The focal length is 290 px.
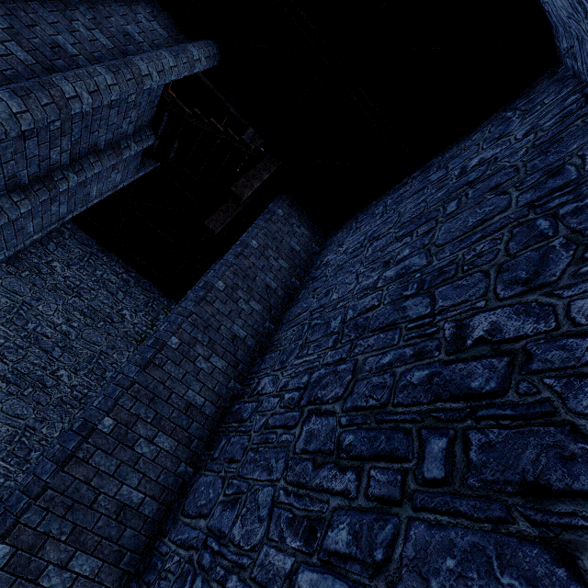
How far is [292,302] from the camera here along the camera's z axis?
682 centimetres

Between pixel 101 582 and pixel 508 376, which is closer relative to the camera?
pixel 508 376

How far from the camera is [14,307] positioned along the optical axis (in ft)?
38.9

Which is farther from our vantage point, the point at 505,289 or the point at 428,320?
the point at 428,320

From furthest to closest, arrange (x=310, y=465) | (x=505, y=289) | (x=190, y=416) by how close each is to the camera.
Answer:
(x=190, y=416), (x=310, y=465), (x=505, y=289)

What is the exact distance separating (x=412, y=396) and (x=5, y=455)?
47.5ft

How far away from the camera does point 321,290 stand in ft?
19.5

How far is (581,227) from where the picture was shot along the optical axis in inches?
94.5

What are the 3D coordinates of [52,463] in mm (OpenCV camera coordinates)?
(-3116, 2190, 3799)

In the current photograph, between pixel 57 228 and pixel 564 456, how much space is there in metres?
17.7

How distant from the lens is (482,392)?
6.82 ft

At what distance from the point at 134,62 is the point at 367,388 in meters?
6.27

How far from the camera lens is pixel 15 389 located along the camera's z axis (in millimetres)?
11078

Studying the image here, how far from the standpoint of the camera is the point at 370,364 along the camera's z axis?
126 inches

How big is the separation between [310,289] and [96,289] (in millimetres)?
12118

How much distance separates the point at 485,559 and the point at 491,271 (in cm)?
224

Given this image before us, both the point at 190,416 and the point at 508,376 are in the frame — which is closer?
the point at 508,376

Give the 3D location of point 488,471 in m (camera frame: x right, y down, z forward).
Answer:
(1.15, 1.05, 1.73)

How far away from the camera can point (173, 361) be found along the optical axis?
5008mm

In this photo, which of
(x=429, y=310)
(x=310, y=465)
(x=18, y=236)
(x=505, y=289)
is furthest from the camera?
(x=18, y=236)

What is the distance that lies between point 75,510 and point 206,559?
77.4 inches

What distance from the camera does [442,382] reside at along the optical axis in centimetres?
238

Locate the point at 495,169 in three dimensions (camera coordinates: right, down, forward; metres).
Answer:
(2.78, -1.71, 4.05)
